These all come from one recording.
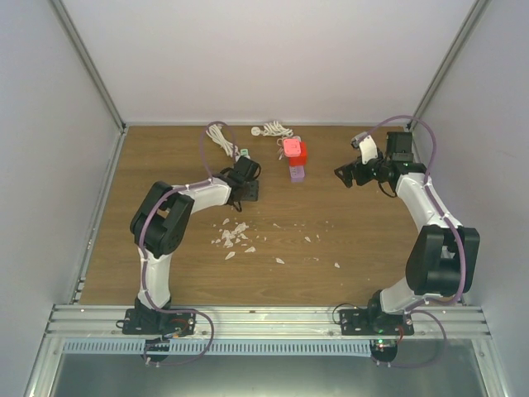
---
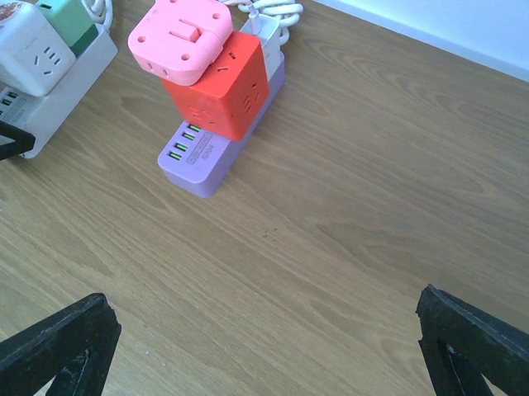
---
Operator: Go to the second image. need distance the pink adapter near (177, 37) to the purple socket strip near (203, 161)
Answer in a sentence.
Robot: The pink adapter near (177, 37) and the purple socket strip near (203, 161) are 9.5 cm apart.
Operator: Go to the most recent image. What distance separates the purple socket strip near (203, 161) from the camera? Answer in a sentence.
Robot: The purple socket strip near (203, 161) has a depth from the camera of 27.0 cm.
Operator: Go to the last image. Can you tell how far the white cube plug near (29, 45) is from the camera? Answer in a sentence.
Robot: The camera's distance to the white cube plug near (29, 45) comes out to 26.5 cm.
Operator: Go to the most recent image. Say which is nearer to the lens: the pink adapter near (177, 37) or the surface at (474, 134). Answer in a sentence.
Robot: Of the pink adapter near (177, 37) and the surface at (474, 134), the shallower in depth is the pink adapter near (177, 37).
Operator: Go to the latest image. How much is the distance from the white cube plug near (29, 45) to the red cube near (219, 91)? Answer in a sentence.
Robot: The 3D distance between the white cube plug near (29, 45) and the red cube near (219, 91) comes to 17.8 cm.
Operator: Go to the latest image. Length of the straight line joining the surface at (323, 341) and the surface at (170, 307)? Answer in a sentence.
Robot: A straight line from the surface at (323, 341) to the surface at (170, 307) would be 12.2 cm long.
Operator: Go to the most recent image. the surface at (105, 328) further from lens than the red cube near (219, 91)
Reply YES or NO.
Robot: NO
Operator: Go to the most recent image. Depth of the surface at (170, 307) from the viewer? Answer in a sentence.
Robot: The depth of the surface at (170, 307) is 25.7 cm.
